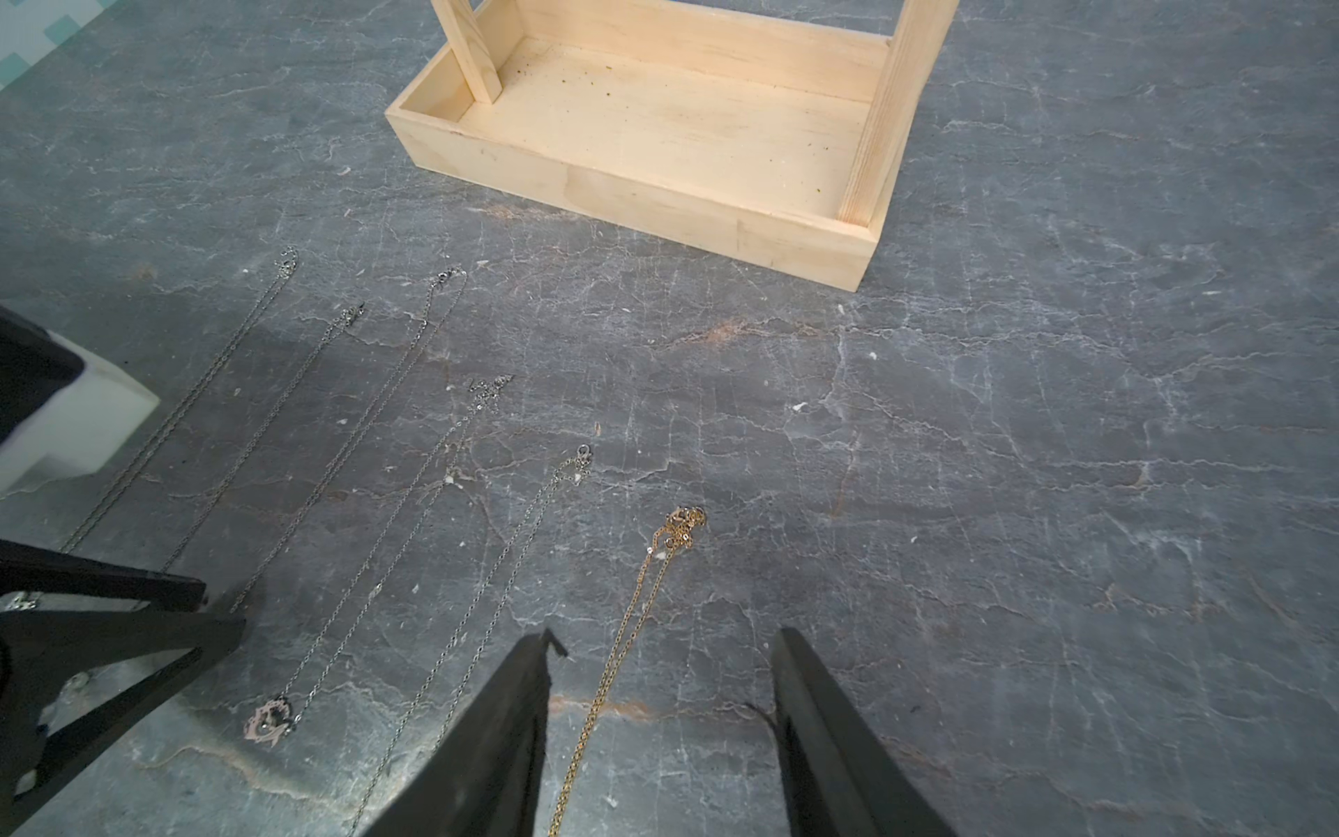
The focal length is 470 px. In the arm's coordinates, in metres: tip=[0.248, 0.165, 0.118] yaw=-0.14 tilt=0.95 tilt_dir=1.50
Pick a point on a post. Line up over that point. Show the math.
Post: at (909, 56)
Spot straight below the gripper: (684, 673)
Gap right in the picture ≈ 0.093 m
Gap up in the picture ≈ 0.194 m
Picture right, in the arm's axes = (cos(yaw), sin(yaw)) = (cos(-0.14), sin(-0.14)) = (0.990, -0.140)
Picture up, in the arm's axes = (-sin(yaw), cos(yaw)) = (0.140, 0.990)
Move = gap right · picture right + gap up · picture up = 0.093 · (0.990, -0.140) + 0.194 · (0.140, 0.990) = (0.119, 0.179) m
Goal = tip + move = (0.248, 0.165) + (0.119, 0.179) = (0.367, 0.344) m
Distance to move = √(0.119² + 0.179²) = 0.215 m
Lined up before the move (within 0.02 m)? 0.215 ≥ 0.02, so no
